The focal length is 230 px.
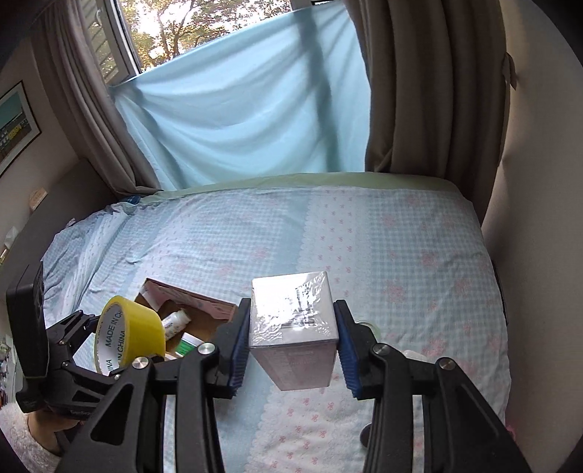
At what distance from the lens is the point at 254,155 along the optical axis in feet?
3.420

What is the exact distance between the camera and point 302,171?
3.472 ft

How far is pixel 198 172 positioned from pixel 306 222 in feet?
2.827

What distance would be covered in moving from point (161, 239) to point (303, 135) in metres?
0.724

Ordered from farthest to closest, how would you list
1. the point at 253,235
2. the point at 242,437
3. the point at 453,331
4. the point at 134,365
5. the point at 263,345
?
the point at 253,235, the point at 453,331, the point at 242,437, the point at 263,345, the point at 134,365

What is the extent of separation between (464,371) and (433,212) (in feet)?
1.395

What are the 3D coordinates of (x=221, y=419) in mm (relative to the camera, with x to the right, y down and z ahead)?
(-147, 377, 341)

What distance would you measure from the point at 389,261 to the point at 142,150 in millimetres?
1420

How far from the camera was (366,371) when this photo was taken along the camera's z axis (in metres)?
0.066

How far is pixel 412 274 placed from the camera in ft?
1.507

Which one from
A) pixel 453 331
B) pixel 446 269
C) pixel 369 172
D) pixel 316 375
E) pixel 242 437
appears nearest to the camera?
pixel 316 375

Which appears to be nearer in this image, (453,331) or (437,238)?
(453,331)

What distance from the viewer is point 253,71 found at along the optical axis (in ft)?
2.376

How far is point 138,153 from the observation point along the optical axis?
105.0 cm

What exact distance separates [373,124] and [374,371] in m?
0.739

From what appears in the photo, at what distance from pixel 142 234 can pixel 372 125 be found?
1002 millimetres

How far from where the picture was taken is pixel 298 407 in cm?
34.0

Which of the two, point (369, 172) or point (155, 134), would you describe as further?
point (155, 134)

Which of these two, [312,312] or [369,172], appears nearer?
[312,312]

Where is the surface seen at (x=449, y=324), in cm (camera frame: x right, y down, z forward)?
(32.6, 17.6, 35.7)

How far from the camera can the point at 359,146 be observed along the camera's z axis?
0.889 m

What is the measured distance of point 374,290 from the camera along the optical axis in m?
0.464

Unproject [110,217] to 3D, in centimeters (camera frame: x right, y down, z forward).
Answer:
(-97.1, -11.9, 93.1)
